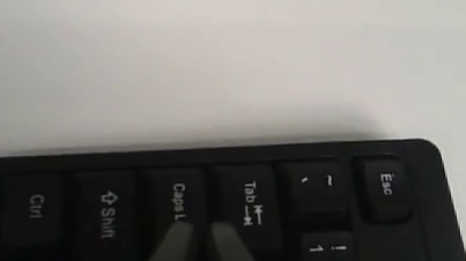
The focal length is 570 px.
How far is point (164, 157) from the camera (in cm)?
15.9
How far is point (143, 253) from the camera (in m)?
0.145
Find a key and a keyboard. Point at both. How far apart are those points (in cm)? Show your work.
Key: at (246, 187), depth ≈ 15.2 cm
Keyboard: at (349, 226), depth ≈ 15.2 cm
Gap in the image plane ≈ 2.9 cm
Depth gap = 15.2 − 15.2 = 0.0 cm
Total distance = √(gap in the image plane² + depth gap²) = √(2.9² + 0.0²) = 2.9 cm
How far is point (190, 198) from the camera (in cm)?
15.0
